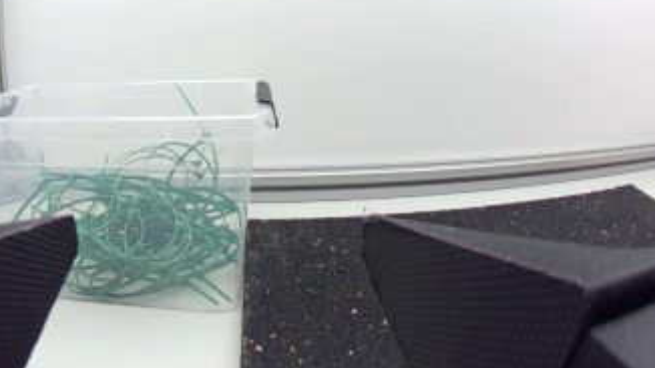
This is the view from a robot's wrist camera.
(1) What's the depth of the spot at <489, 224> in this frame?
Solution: ~0.527 m.
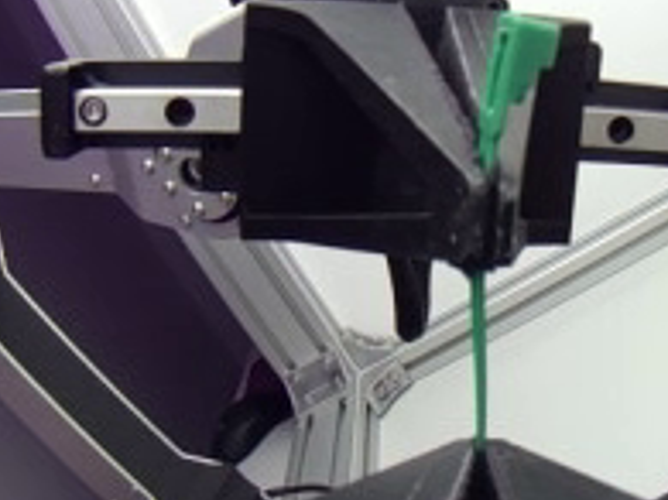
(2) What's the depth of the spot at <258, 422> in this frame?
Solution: ~0.937 m.
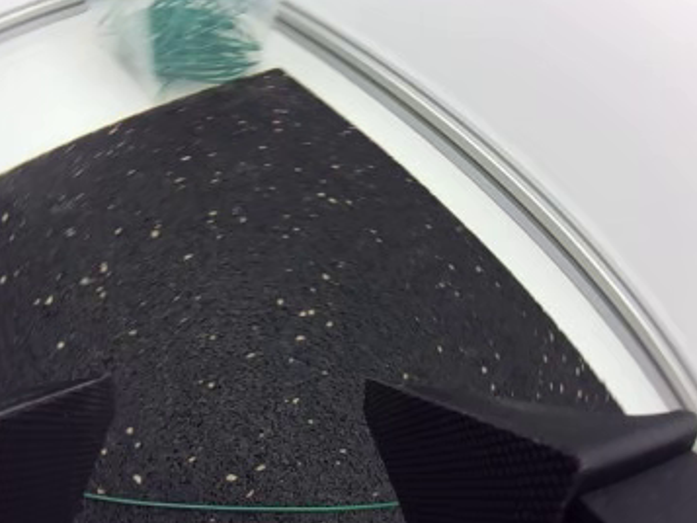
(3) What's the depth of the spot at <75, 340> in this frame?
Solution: ~0.264 m.
